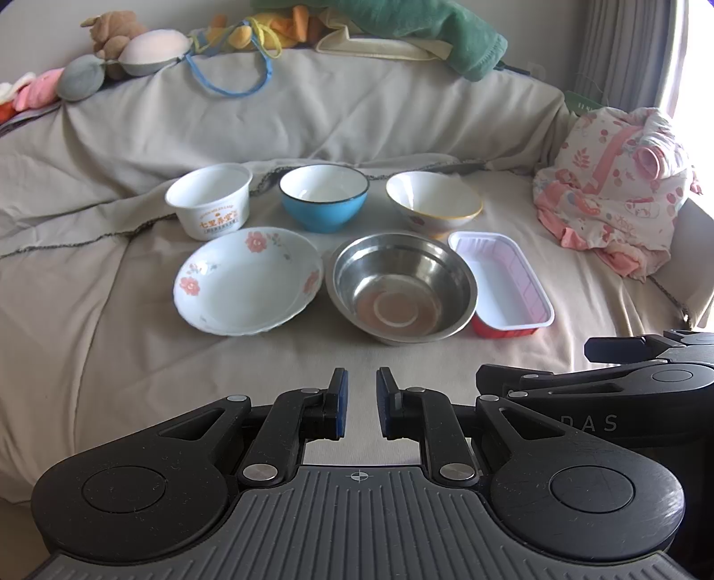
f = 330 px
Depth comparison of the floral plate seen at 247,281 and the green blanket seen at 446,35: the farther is the green blanket.
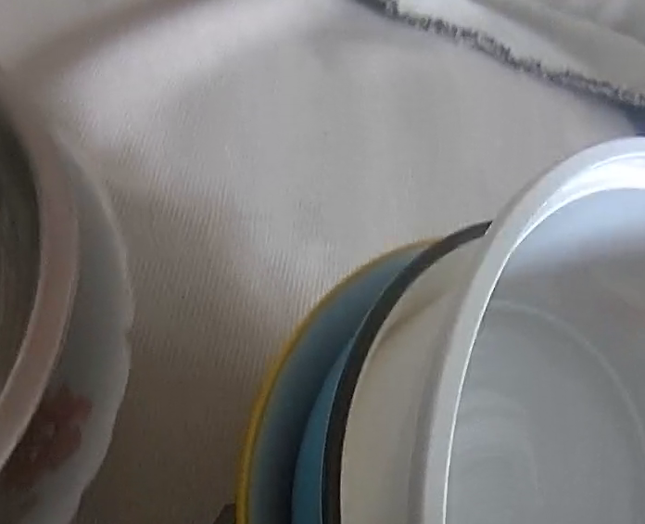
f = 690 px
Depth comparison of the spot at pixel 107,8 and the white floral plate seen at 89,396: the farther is the spot at pixel 107,8.
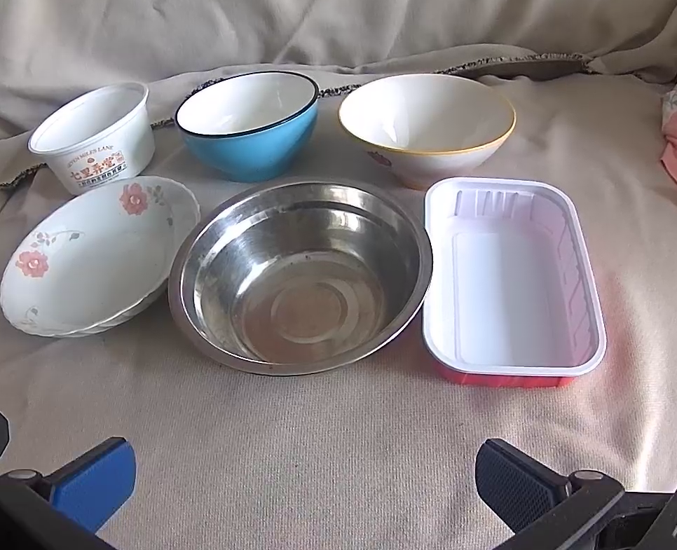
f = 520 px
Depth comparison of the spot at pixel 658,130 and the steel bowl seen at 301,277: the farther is the spot at pixel 658,130.
